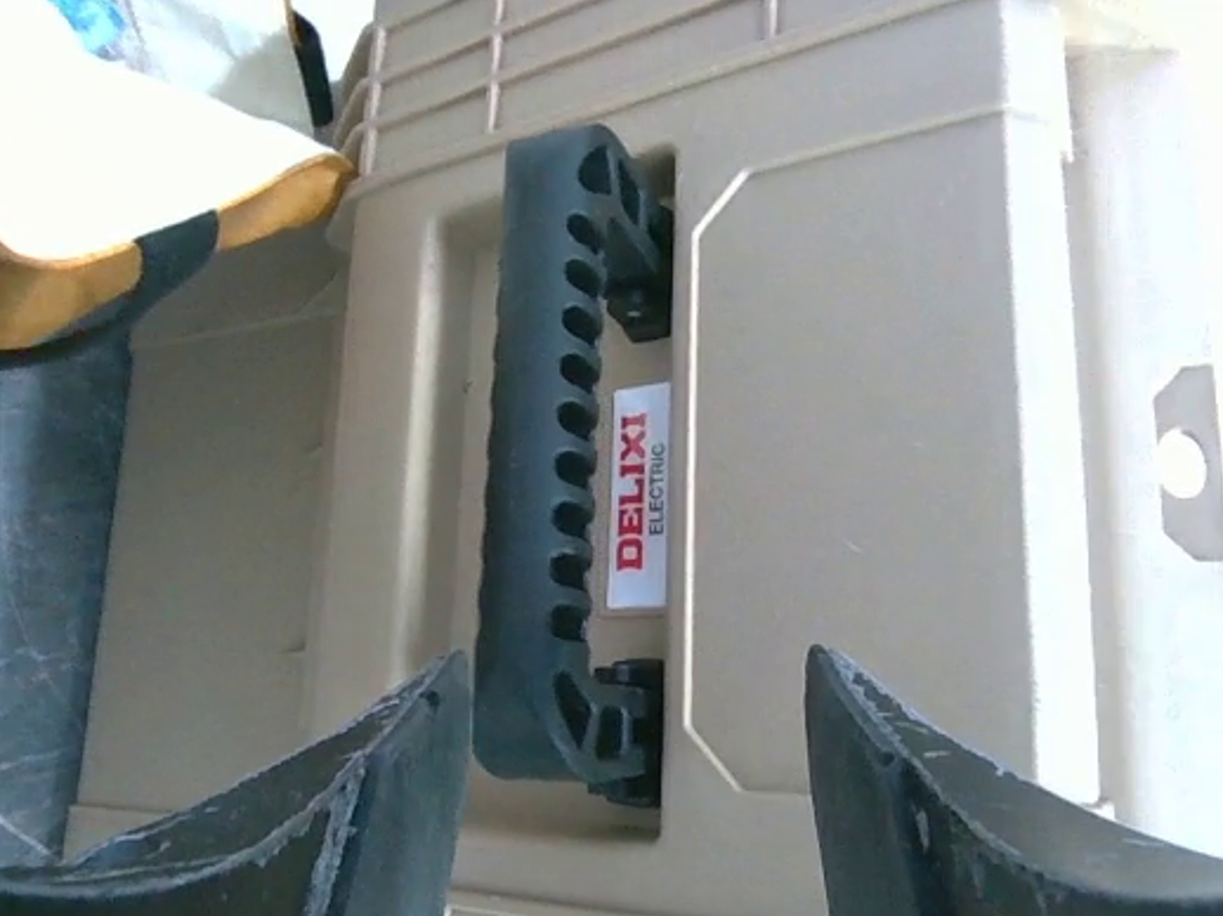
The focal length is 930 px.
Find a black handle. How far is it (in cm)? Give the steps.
Pixel: (567, 452)
Opposite edges: (566, 781), (577, 127)
Apparent size = √((577 - 566)² + (781 - 127)²) = 654 px
True size ≈ 13.4 cm
Depth = focal length × true size / apparent size = 930 × 13.4 / 654 = 19.1 cm
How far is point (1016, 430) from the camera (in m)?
0.188
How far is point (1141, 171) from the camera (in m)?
0.210
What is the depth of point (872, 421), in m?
0.201
